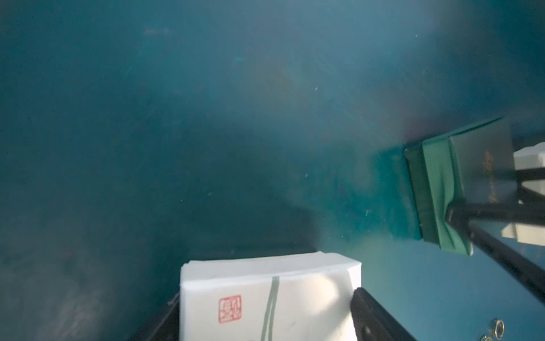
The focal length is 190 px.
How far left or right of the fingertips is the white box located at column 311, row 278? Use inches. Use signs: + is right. +0.7
